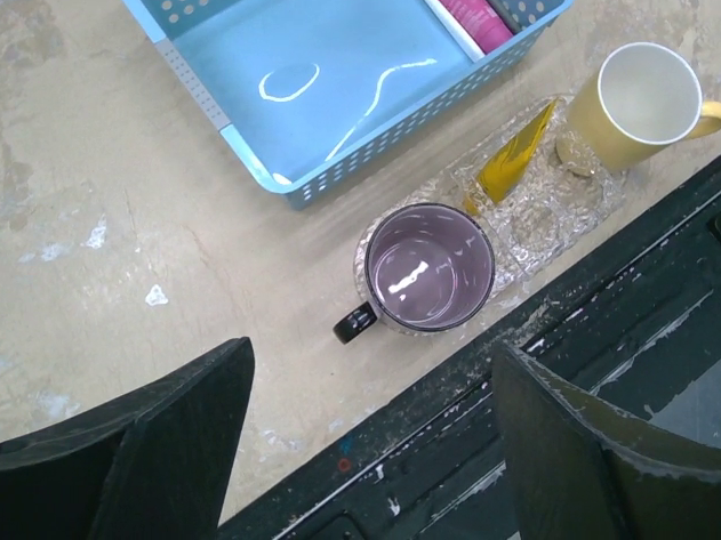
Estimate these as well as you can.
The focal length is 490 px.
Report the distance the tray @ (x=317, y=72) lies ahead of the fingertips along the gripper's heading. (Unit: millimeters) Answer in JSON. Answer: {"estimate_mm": 346}
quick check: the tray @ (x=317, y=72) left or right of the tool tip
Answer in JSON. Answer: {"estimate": "left"}
